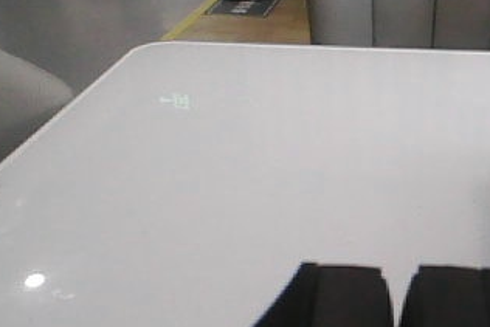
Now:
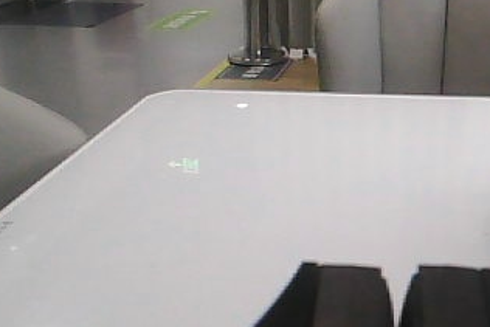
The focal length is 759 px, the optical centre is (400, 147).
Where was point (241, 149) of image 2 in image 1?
[230, 107]
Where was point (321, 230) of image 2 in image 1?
[312, 194]
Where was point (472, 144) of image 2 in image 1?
[463, 102]
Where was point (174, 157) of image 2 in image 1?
[163, 115]
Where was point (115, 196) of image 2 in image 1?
[105, 157]
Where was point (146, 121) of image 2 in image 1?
[134, 76]
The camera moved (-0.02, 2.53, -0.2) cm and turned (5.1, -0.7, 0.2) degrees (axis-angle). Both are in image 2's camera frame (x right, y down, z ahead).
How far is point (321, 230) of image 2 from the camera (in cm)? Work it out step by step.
Match in image 1: (312, 194)
Lens distortion: small
Without the rotation = (312, 194) rotated by (-5.1, 0.7, -0.2) degrees = (321, 263)
Disparity in y = 263 - 230 = 33 px
Pixels from centre = 263 - 147 = 116 px
Depth = (focal length * move down - pixels from centre * move ahead) / disparity = (759 * 2.53 - 116 * (-0.2)) / 33 = (1920.27 - (-23.2)) / 33 = 1943.47 / 33 = 58.9 cm
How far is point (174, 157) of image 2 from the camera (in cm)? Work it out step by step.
Match in image 1: (163, 115)
Lens distortion: small
Without the rotation = (163, 115) rotated by (-5.1, 0.7, -0.2) degrees = (173, 183)
Disparity in y = 183 - 157 = 26 px
Pixels from centre = 183 - 147 = 36 px
Depth = (focal length * move down - pixels from centre * move ahead) / disparity = (759 * 2.53 - 36 * (-0.2)) / 26 = (1920.27 - (-7.2)) / 26 = 1927.47 / 26 = 74.1 cm
